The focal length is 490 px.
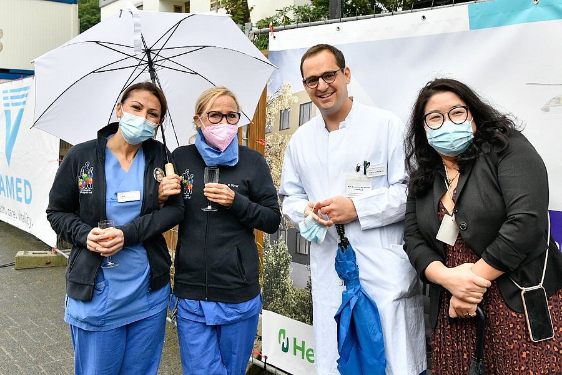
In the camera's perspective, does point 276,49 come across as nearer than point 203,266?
No

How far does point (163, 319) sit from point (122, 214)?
672mm

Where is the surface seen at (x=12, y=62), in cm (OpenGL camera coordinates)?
(-659, 308, -1193)

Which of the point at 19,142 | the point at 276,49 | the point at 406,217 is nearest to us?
the point at 406,217

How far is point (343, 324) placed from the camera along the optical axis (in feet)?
8.32

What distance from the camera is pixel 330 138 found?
272 centimetres

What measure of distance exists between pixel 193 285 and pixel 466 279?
141 centimetres

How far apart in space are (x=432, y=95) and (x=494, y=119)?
0.29 meters

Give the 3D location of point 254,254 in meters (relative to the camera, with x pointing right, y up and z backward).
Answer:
(-0.15, -0.38, -2.78)

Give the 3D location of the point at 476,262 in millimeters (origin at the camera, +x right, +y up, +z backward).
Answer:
(843, -324, -2090)

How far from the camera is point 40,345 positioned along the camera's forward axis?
4.58 m

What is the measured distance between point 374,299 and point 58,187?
1.78 meters

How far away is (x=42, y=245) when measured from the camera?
8500 mm

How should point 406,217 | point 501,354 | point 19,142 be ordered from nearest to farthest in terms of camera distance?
point 501,354
point 406,217
point 19,142

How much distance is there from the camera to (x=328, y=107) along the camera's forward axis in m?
2.62

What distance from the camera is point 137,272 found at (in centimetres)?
261

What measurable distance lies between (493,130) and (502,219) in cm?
39

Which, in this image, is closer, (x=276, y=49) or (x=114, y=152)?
(x=114, y=152)

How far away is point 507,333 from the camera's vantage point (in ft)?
6.63

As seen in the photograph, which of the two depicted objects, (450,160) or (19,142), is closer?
(450,160)

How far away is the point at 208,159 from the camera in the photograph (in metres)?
2.67

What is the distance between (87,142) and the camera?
2.66 meters

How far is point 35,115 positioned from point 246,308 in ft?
5.56
